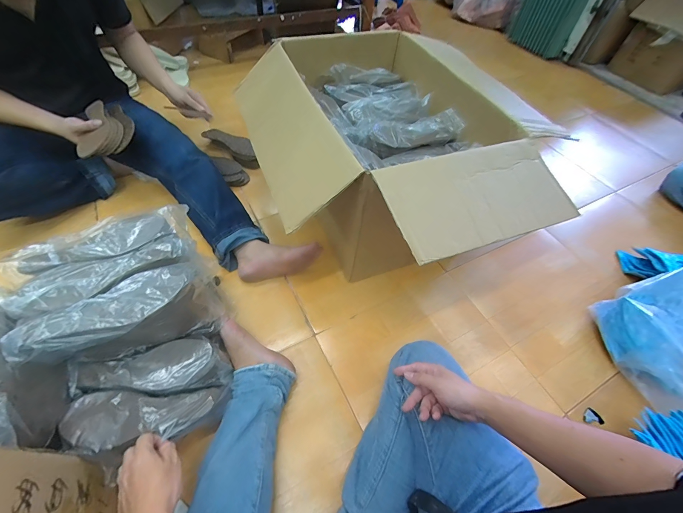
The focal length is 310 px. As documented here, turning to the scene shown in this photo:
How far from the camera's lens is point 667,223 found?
3.291 feet

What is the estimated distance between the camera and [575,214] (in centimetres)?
55.7

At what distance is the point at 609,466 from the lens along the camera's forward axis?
0.357 metres

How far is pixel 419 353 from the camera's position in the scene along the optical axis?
1.876 ft

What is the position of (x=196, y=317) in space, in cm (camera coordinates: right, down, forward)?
(-26.6, 11.1, 56.6)

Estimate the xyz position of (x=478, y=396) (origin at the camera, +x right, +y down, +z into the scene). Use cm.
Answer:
(20.3, 20.7, 45.7)

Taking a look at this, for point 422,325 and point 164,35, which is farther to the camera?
point 164,35

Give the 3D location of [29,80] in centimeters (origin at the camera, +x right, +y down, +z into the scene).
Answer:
(-76.8, -43.3, 76.0)

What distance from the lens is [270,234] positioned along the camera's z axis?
92.4 centimetres

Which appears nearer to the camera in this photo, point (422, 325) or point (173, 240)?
point (173, 240)

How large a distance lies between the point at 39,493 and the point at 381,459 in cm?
45.7

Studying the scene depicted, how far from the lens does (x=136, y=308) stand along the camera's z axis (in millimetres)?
476

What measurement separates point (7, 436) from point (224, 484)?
0.909 feet

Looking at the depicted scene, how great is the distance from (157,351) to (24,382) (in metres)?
0.167

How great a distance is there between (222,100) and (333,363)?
1.167m

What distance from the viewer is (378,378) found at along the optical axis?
26.38 inches

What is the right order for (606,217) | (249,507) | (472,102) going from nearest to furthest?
(249,507) → (472,102) → (606,217)

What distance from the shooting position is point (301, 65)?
882mm

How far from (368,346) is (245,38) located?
5.461 ft

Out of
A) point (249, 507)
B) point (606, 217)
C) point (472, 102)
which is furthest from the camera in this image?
point (606, 217)

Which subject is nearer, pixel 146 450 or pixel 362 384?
pixel 146 450

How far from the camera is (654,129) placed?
1394 mm

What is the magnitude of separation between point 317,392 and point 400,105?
2.551ft
